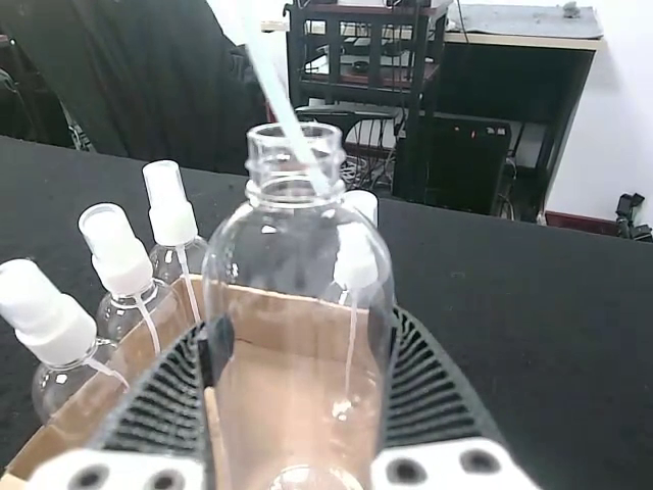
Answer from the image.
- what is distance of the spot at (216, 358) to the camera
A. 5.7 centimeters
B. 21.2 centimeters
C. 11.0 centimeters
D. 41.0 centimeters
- C. 11.0 centimeters
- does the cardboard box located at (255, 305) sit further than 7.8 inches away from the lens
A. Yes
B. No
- B. No
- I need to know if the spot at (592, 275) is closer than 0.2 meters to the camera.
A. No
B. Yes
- A. No
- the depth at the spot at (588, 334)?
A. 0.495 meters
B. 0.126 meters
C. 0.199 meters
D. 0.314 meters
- D. 0.314 meters
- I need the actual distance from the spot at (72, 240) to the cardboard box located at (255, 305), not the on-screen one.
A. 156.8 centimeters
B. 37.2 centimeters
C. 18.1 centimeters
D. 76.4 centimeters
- B. 37.2 centimeters
